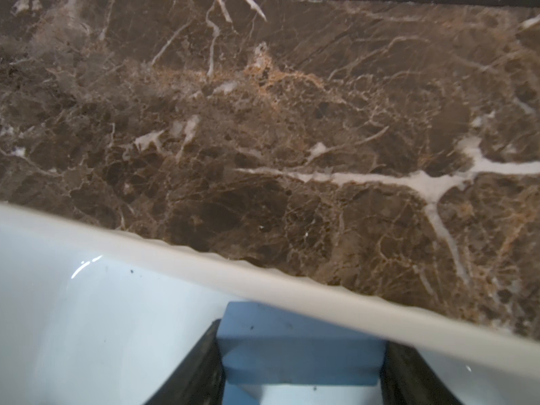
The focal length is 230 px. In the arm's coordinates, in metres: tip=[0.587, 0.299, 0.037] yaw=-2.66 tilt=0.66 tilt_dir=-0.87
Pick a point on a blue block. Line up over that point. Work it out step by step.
Blue block: pixel (300, 336)
Spot straight below the gripper: (303, 330)
Gap right in the image ≈ 0.002 m
Gap up in the image ≈ 0.004 m
Image right, in the arm's axes = (cos(yaw), sin(yaw)) = (cos(-2.66), sin(-2.66)) = (-0.886, -0.463)
Image up, in the arm's axes = (-sin(yaw), cos(yaw)) = (0.463, -0.886)
Move = gap right · image right + gap up · image up = 0.002 · (-0.886, -0.463) + 0.004 · (0.463, -0.886) = (0.000, -0.004) m
New position = tip + move = (0.587, 0.299) + (0.000, -0.004) = (0.587, 0.295) m
Length of the move = √(0.000² + (-0.004)²) = 0.004 m
Lined up before the move (within 0.02 m)? 0.004 < 0.02, so yes
